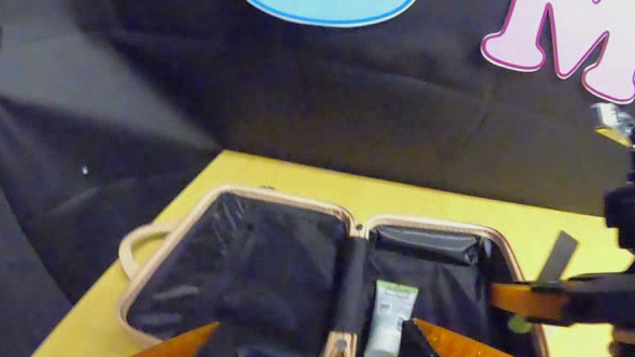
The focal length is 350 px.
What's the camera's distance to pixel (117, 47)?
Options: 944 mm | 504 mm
504 mm
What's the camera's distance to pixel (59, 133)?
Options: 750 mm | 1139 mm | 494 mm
494 mm
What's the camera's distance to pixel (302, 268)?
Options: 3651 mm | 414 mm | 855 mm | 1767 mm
414 mm
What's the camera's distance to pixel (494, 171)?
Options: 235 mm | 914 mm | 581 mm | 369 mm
581 mm
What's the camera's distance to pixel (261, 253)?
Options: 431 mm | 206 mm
431 mm
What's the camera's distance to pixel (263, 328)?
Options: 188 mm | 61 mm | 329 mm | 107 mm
329 mm
